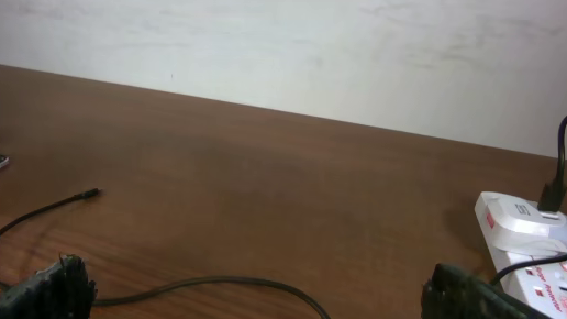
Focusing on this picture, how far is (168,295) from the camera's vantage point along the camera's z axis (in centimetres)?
29.1

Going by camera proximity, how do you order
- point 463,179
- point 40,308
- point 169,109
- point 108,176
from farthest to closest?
point 169,109 → point 463,179 → point 108,176 → point 40,308

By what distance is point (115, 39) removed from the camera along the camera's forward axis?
2.109ft

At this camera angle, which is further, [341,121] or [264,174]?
[341,121]

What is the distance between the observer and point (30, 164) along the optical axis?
42.7 centimetres

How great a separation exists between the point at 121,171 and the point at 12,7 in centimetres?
50.8

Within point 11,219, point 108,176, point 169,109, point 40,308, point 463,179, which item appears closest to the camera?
point 40,308

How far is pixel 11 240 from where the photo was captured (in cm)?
32.0

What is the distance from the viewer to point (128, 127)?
0.538m

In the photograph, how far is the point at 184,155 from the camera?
483 millimetres

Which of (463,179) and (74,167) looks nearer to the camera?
(74,167)

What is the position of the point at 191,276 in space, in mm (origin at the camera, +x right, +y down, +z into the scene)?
(-80, 102, 310)

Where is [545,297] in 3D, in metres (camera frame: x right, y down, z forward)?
(0.208, 0.109, 0.299)

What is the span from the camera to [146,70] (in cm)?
66.3

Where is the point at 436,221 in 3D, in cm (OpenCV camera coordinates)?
(17.2, 6.9, 41.4)

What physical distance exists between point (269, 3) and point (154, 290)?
0.453 meters

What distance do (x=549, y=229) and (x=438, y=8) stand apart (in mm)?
335

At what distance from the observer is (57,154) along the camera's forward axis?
454 millimetres

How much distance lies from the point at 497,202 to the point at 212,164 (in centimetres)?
32.3

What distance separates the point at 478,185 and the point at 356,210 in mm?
195

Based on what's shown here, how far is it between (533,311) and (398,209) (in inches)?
14.51

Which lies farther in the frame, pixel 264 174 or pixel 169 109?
pixel 169 109

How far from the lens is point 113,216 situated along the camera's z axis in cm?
36.3
